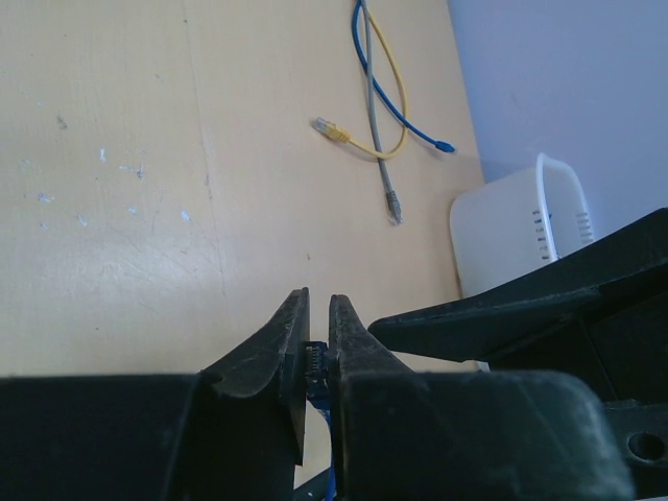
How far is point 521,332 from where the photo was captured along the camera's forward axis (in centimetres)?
16.1

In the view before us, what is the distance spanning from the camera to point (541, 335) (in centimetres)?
16.7

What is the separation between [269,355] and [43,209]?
22.1cm

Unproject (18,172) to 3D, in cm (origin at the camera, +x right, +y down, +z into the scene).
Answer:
(-18.2, -4.8, 23.0)

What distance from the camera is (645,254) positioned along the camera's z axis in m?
0.142

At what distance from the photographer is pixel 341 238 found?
430 mm

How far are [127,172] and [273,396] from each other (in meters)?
0.261

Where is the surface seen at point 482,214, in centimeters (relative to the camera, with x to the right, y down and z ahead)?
(20.6, -5.9, 57.5)

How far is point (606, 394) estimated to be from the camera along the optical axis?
0.152 meters

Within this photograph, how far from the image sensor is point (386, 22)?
0.590 meters

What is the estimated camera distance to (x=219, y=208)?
0.326m

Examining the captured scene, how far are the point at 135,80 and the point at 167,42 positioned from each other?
0.050 meters

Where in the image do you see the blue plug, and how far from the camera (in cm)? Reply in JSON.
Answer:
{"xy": [311, 360], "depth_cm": 12.1}

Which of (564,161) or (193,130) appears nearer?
(193,130)

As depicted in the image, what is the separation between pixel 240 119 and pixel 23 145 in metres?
0.166

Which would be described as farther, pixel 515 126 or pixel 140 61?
pixel 515 126

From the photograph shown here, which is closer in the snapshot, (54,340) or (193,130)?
(54,340)

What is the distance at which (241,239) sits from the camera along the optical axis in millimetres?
336
